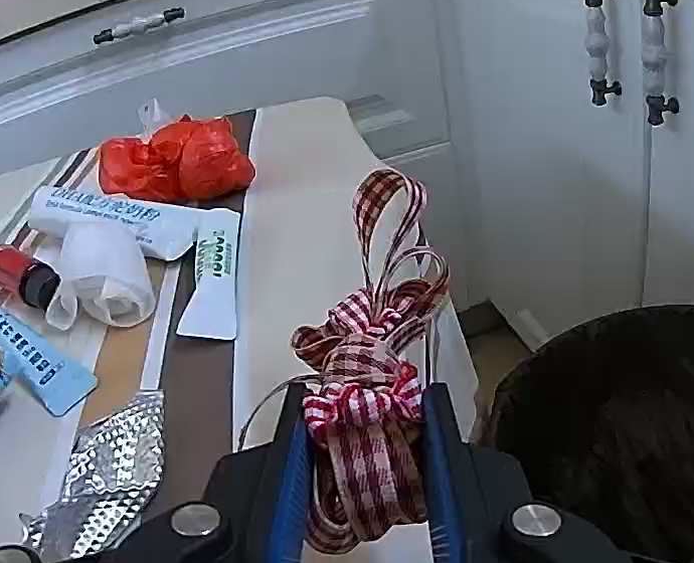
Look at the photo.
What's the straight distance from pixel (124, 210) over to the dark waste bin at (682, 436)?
About 445 millimeters apart.
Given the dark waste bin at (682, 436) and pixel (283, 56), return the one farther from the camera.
pixel (283, 56)
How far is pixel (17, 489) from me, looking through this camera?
I'd estimate 185 millimeters.
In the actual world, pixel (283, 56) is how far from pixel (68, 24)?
The distance is about 285 millimeters.
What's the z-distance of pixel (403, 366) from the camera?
126 millimeters from the camera.
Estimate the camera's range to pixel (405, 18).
Roughly 791 millimeters from the viewpoint.
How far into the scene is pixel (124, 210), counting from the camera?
The depth is 322 millimeters.
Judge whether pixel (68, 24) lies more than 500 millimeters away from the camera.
yep
